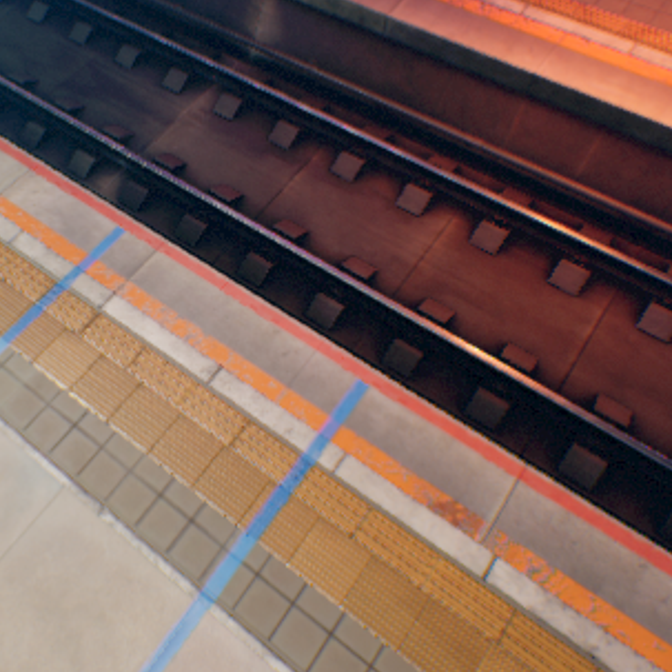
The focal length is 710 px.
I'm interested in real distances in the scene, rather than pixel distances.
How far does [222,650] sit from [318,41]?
8086 millimetres

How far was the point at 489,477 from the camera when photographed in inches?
254

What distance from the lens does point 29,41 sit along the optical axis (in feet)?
34.3

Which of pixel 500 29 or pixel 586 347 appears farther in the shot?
pixel 500 29

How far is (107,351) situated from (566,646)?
443 centimetres

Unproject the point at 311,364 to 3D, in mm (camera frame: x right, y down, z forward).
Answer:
(-276, 253, 6795)

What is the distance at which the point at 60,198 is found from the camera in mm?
7484

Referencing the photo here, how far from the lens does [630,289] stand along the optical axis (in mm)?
9010

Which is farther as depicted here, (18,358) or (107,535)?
(18,358)

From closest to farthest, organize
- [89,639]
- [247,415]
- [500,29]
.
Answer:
1. [89,639]
2. [247,415]
3. [500,29]

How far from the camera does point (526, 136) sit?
9.51m

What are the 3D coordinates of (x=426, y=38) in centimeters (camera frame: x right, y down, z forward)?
(112, -386, 927)

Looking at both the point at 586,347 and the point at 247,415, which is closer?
the point at 247,415

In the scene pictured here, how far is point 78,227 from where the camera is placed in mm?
7318

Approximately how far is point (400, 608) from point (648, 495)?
3246mm

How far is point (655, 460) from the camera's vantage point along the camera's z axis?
7.63 m

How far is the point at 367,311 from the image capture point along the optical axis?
8558 millimetres

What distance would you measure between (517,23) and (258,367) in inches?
232

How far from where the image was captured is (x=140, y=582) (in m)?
5.69

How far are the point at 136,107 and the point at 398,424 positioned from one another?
20.7ft

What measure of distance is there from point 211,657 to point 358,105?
760 cm

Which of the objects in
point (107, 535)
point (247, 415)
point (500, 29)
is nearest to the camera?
point (107, 535)

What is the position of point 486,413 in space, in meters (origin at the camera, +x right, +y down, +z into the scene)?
(1.49, 0.78, 8.00)
